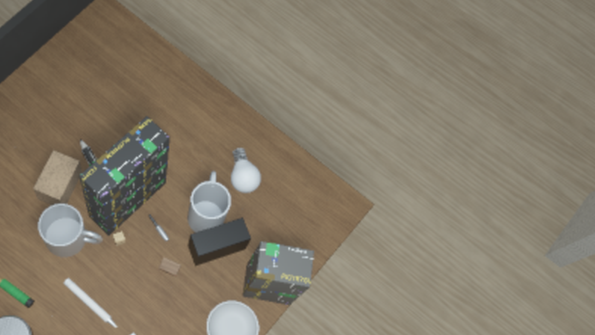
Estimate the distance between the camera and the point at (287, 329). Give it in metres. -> ~2.11 metres
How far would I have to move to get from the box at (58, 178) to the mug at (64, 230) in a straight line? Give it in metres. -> ~0.10 metres
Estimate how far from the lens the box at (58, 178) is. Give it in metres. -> ~1.23 metres
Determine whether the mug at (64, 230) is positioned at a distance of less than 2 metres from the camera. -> yep
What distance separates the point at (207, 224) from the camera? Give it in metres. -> ~1.25 metres
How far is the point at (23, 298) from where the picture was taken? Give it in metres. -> ~1.18 metres
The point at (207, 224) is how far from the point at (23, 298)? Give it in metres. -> ~0.37 metres
